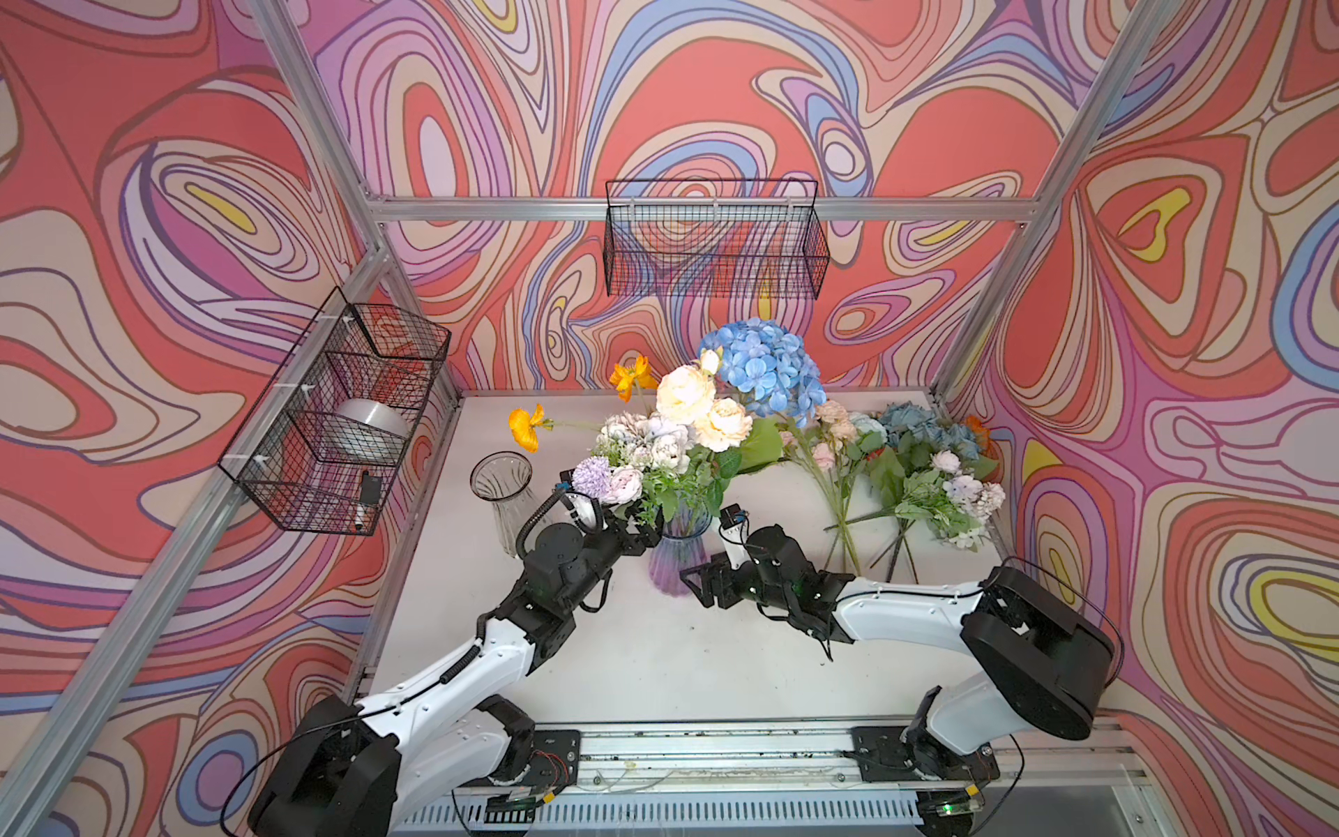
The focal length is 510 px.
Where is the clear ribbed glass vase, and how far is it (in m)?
(504, 477), 0.852 m
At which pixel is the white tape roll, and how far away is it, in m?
(371, 412), 0.755 m
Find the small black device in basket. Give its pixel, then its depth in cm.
(372, 484), 74.6 cm
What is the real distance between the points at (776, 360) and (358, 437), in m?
0.585
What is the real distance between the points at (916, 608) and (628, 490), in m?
0.354
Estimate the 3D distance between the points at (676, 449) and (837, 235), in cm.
61.7
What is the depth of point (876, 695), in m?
0.830
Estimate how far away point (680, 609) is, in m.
0.905
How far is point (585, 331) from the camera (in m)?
1.159
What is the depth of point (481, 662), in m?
0.527
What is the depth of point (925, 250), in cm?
102.4
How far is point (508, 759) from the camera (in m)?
0.644
